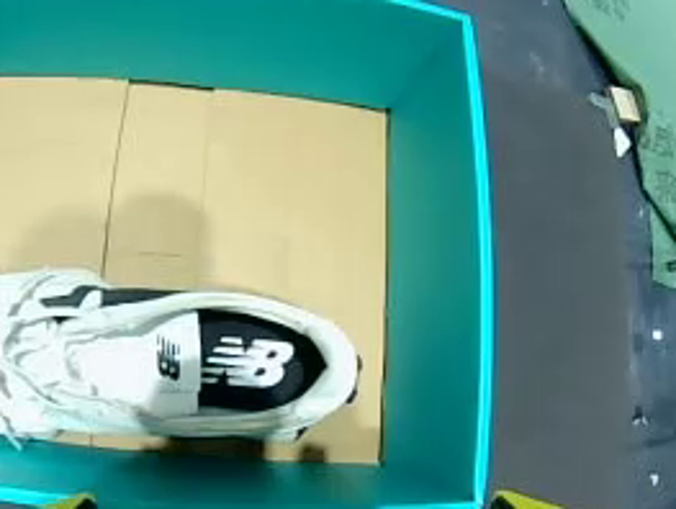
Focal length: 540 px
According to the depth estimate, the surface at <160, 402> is 26.3 cm from the camera.
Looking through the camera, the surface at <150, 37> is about 34.2 cm away.
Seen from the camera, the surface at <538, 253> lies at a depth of 47.4 cm.
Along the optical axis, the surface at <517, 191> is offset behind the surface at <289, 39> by 12.3 cm.
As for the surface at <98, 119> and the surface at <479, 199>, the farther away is the surface at <98, 119>.
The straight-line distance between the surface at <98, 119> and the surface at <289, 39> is 15.5 cm.
